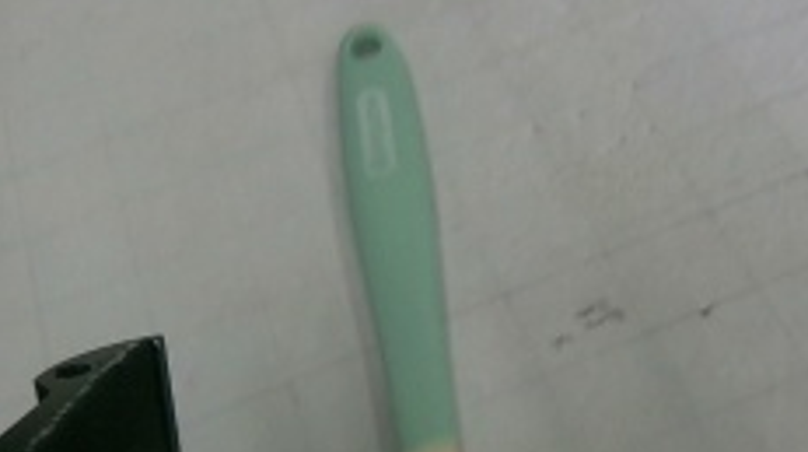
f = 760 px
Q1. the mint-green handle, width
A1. approximately 1.7cm

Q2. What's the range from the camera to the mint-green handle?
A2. approximately 17.2cm

